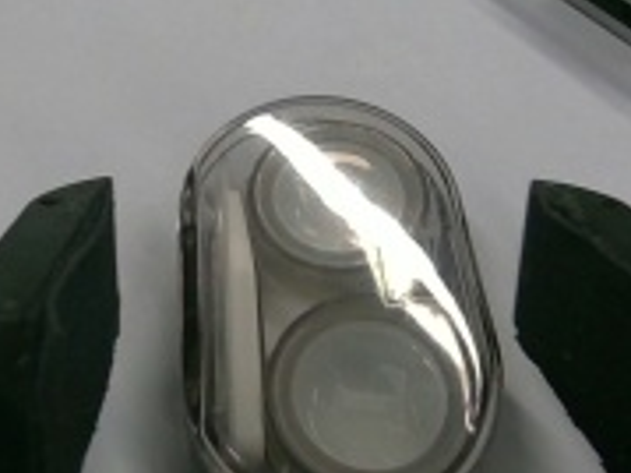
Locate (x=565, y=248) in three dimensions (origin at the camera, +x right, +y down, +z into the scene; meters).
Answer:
(0.027, 0.001, 0.086)

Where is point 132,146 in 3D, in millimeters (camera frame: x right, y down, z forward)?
(-34, -16, 137)

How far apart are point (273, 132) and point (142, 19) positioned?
56 millimetres

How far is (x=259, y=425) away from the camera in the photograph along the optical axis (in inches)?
3.81

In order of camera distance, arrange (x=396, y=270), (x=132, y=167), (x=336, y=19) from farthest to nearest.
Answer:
(x=336, y=19) → (x=132, y=167) → (x=396, y=270)

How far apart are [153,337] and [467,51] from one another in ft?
0.271

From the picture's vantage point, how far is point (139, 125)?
0.459 feet

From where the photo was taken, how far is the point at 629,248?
0.261 ft

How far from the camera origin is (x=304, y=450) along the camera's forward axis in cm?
9.5

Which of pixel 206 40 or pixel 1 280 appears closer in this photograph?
pixel 1 280

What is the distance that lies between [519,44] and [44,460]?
0.123 m

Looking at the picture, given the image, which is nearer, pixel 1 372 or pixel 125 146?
pixel 1 372

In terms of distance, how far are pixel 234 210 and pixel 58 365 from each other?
0.045 metres

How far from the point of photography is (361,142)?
0.116 metres

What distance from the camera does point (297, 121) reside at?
11.7cm

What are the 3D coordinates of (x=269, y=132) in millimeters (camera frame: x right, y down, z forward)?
(-7, -16, 116)

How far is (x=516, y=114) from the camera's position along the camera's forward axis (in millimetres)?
144

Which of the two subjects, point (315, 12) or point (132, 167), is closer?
point (132, 167)

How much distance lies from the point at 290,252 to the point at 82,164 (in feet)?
0.165

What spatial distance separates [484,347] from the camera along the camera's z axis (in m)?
0.101

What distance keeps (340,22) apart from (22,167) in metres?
0.069

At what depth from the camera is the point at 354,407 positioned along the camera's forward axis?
3.82 inches

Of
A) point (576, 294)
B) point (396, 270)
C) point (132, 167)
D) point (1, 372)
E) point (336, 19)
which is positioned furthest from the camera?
point (336, 19)
